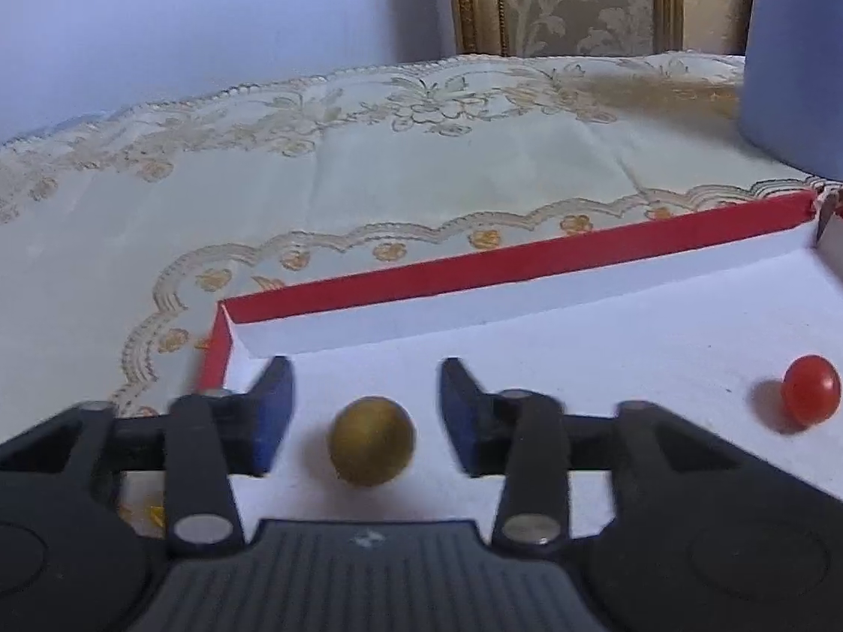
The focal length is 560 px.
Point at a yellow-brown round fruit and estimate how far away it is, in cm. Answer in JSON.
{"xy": [373, 437], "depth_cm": 17.7}
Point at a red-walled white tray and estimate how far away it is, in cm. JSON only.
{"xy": [690, 315], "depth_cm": 22.5}
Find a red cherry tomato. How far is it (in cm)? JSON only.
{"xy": [811, 389], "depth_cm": 15.8}
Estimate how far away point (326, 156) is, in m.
0.42
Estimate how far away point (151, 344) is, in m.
0.27
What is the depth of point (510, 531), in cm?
6.0
